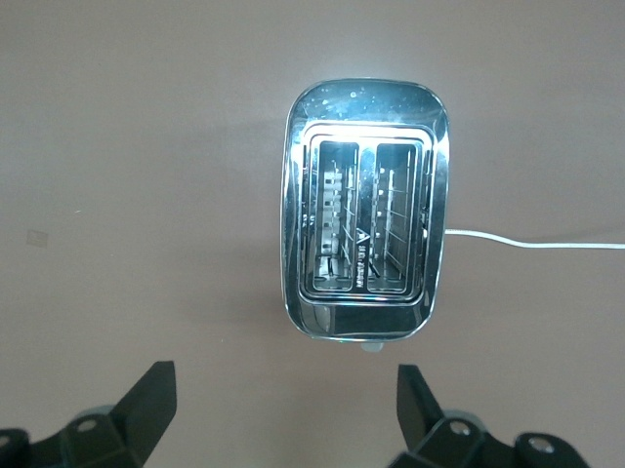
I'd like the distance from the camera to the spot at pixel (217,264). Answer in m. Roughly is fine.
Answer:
0.55
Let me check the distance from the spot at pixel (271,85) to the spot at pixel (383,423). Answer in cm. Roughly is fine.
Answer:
53
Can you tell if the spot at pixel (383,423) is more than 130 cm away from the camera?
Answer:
No
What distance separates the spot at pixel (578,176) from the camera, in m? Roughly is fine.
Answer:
0.53
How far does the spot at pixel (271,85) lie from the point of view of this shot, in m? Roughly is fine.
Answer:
0.51
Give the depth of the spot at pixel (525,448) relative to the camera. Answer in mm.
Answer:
96
